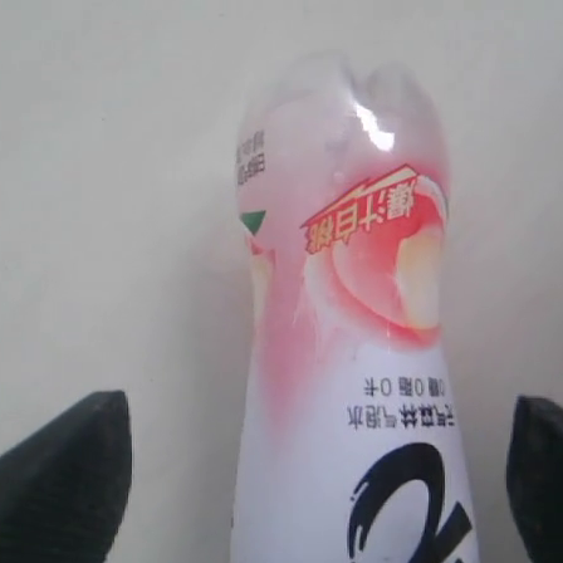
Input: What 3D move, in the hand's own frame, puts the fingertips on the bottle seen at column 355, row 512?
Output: 0.6 centimetres to the right, then 2.9 centimetres down, then 1.3 centimetres forward
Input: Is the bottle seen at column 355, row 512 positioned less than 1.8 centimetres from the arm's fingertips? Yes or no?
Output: no
